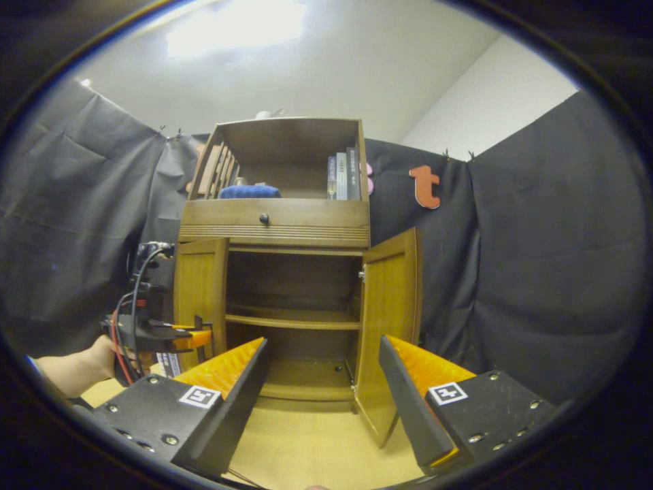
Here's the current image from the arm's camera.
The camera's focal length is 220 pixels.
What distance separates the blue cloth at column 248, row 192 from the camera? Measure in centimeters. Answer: approximately 45.3 cm
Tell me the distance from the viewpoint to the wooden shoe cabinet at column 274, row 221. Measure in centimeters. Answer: approximately 42.6 cm
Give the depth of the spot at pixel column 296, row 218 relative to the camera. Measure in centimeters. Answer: approximately 43.1 cm
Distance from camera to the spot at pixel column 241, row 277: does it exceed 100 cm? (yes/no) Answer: no
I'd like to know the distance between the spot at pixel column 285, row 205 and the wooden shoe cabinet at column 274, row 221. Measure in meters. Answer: approximately 0.045 m
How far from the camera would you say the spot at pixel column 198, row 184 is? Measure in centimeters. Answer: approximately 45.8 cm
